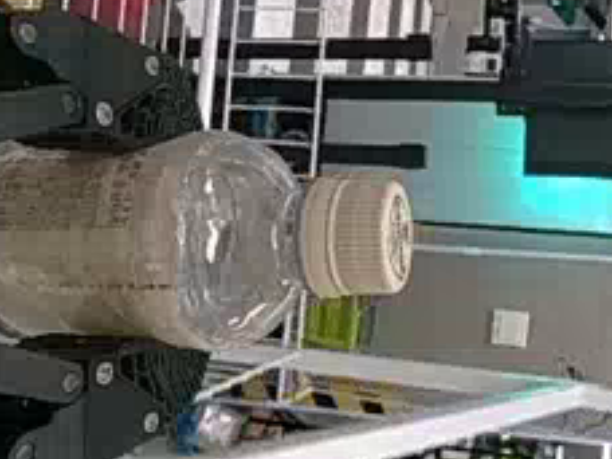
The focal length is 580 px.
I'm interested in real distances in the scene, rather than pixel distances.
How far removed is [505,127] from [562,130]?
0.771 metres

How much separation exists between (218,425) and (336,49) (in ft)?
4.430

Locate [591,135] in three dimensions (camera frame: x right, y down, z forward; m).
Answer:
(0.660, -0.220, 1.260)

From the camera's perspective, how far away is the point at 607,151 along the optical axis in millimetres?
1252

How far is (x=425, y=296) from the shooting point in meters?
2.081

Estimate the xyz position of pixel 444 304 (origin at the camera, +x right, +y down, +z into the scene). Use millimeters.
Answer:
(500, 271, 2050)

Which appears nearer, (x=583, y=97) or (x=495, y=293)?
(x=583, y=97)

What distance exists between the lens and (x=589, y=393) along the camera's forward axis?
379 millimetres

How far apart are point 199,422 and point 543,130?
1.536 m

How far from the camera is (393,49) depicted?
5.466 feet

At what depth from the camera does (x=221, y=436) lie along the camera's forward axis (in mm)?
2145

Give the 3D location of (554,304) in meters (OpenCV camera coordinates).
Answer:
(0.857, 0.260, 1.899)

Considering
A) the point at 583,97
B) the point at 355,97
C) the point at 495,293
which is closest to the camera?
the point at 583,97

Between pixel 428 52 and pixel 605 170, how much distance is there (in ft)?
2.040

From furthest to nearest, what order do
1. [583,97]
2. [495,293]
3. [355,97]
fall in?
1. [495,293]
2. [355,97]
3. [583,97]

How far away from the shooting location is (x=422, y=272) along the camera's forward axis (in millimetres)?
2094

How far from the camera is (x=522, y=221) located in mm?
1979

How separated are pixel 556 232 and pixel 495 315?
14.29 inches

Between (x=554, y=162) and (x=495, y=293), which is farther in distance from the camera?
(x=495, y=293)

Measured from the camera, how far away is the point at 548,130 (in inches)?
50.97

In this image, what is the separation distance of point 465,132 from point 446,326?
710 millimetres

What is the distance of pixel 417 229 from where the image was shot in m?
2.118
